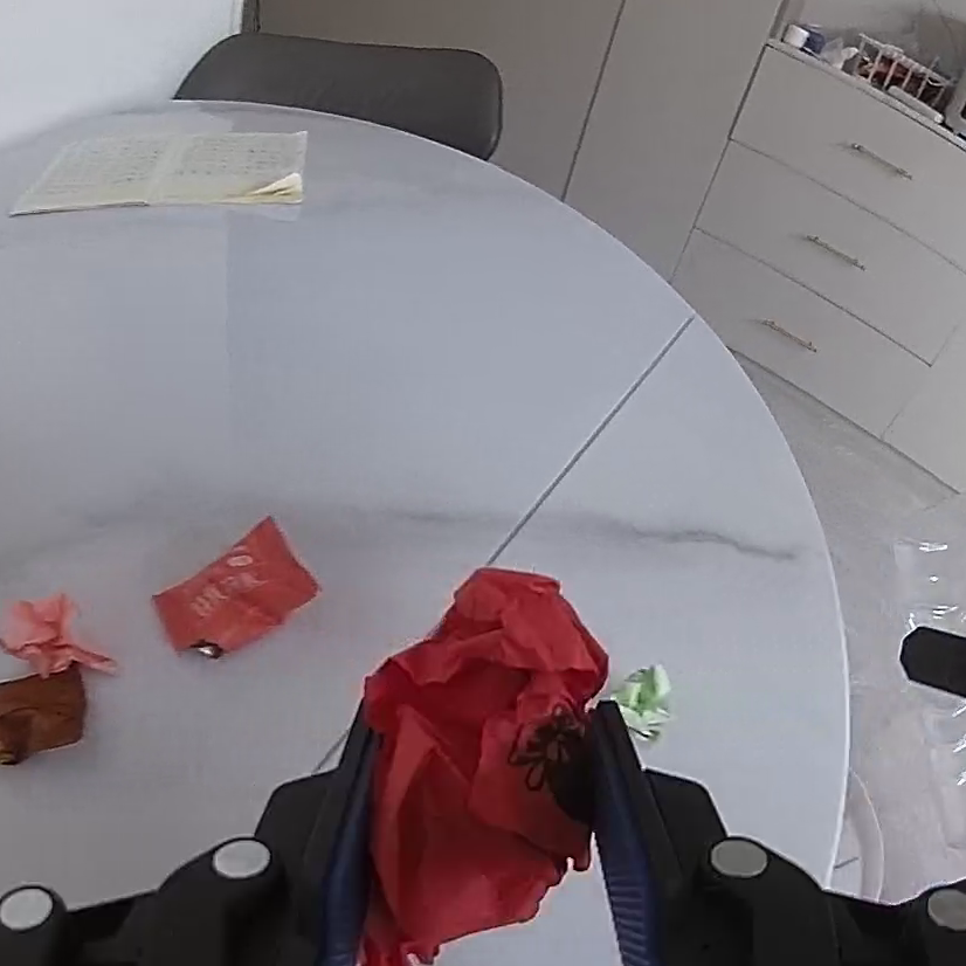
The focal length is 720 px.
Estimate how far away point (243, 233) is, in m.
0.564
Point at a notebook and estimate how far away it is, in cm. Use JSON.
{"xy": [167, 173], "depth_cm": 62.2}
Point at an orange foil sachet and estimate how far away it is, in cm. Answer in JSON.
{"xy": [233, 601], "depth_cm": 32.3}
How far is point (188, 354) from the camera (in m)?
0.451
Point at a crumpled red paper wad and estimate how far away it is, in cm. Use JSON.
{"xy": [488, 764], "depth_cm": 10.5}
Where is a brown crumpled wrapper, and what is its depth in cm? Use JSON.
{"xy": [26, 716], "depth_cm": 26.2}
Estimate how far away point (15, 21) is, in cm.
51.8
